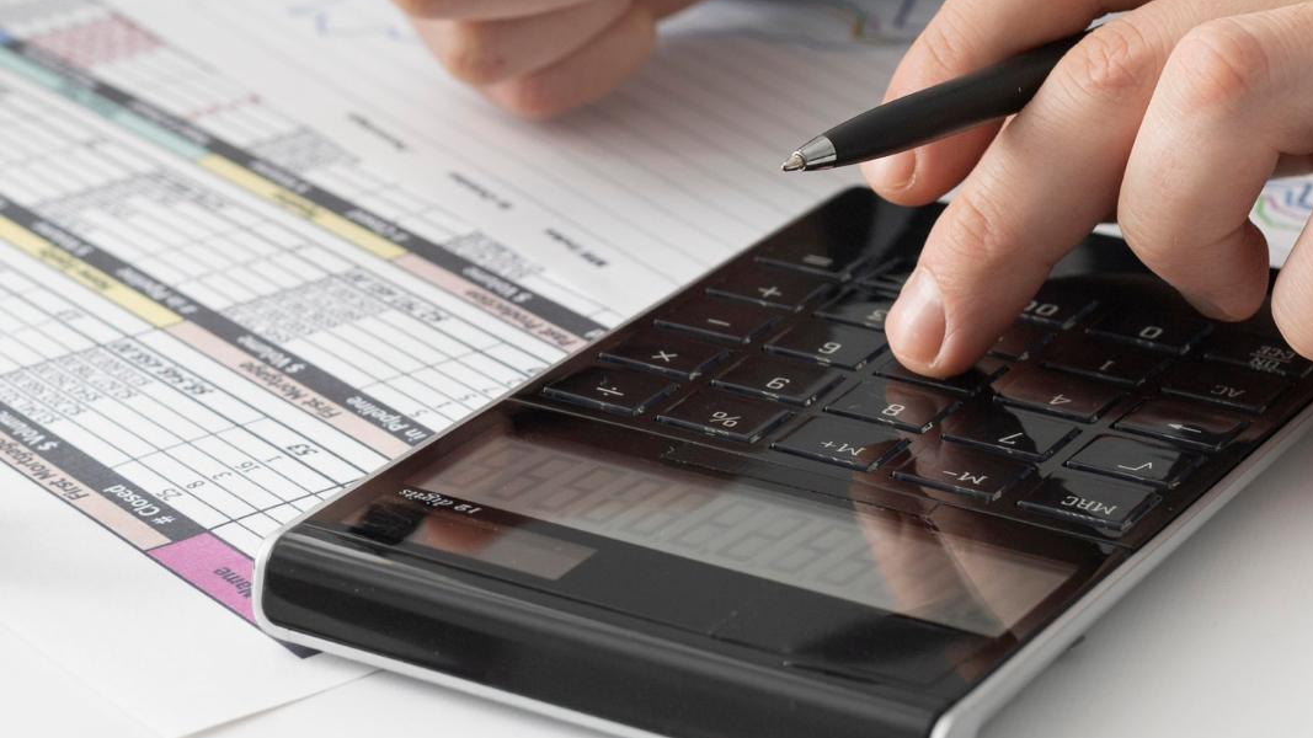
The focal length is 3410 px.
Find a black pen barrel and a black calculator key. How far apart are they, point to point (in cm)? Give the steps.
Black pen barrel: pixel (948, 105), depth ≈ 57.6 cm
Black calculator key: pixel (1089, 502), depth ≈ 53.2 cm
Difference across the image ≈ 6.4 cm
Depth difference = 57.6 − 53.2 = 4.4 cm
Distance = √(difference across the image² + depth difference²) = √(6.4² + 4.4²) = 7.8 cm
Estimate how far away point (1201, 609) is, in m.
0.531
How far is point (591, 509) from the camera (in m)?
0.532
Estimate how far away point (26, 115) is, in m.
0.689
